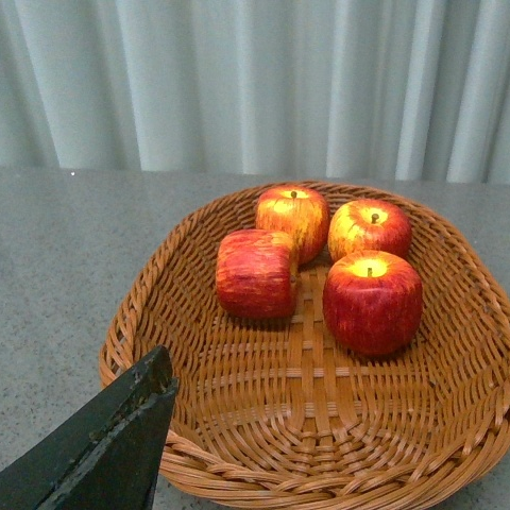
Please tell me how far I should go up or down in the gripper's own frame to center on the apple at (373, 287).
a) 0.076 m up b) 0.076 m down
b
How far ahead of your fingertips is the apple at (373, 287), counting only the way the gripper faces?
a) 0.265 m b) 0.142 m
b
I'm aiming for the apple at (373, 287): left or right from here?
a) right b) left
a
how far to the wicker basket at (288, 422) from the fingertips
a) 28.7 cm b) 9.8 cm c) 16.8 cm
c
